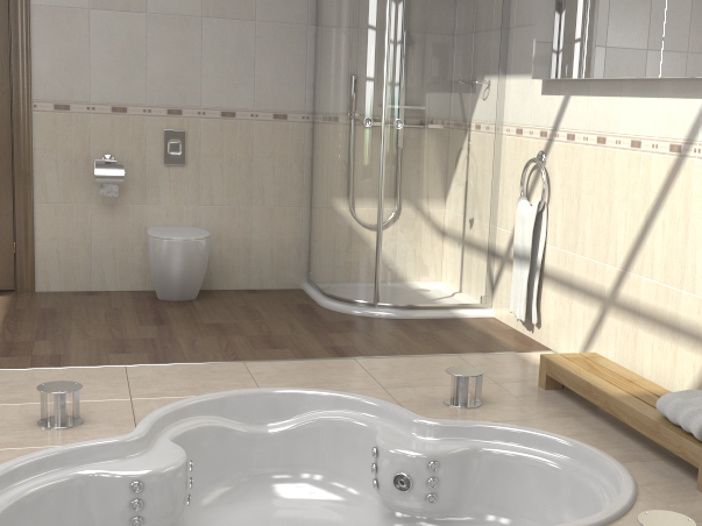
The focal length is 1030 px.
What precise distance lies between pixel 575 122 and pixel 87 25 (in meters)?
2.78

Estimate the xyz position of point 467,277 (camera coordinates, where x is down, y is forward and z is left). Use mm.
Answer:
(81, 5674, -644)

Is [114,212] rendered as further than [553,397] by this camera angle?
Yes

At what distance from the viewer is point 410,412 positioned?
3.84 meters

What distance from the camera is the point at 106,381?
4.22 m

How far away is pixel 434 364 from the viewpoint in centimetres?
463

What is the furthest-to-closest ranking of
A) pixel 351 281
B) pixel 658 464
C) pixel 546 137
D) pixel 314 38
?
1. pixel 314 38
2. pixel 351 281
3. pixel 546 137
4. pixel 658 464

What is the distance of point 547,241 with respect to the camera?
5035 mm

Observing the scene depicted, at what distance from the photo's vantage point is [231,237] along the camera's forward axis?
20.3 feet

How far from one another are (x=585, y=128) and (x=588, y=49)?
38 centimetres

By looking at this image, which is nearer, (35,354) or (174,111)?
(35,354)

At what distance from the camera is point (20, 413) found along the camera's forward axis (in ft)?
12.4

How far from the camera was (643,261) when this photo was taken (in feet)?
13.6

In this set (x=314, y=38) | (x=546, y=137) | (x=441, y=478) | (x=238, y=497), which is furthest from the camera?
(x=314, y=38)

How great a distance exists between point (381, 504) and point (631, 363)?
48.3 inches

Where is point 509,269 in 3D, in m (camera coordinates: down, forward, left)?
(0.03, 5.50, -0.85)

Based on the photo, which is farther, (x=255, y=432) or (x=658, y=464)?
(x=255, y=432)

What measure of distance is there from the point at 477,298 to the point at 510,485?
2136 millimetres

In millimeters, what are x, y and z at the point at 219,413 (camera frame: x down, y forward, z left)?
(581, 4009, 504)

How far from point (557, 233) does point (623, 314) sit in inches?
29.1

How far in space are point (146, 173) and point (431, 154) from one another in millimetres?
1679

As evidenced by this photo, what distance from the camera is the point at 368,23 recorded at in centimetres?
546

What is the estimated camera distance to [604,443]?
142 inches
